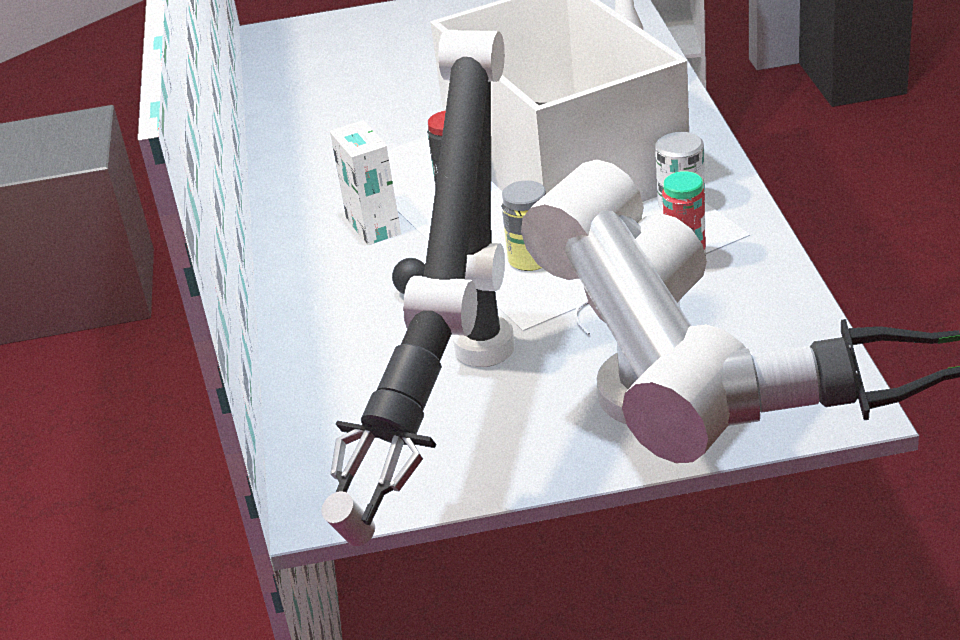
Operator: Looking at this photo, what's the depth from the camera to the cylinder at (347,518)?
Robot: about 1.63 meters
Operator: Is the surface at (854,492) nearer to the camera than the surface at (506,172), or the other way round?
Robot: the surface at (506,172)
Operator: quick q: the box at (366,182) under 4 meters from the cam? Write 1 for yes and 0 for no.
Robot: 1
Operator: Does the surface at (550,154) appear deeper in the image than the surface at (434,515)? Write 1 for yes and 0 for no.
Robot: 1
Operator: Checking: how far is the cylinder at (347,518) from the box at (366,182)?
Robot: about 0.82 meters
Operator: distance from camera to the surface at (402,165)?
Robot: about 2.57 meters
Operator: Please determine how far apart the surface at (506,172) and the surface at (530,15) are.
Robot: about 0.32 meters
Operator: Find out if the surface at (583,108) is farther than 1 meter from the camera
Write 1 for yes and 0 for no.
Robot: 1
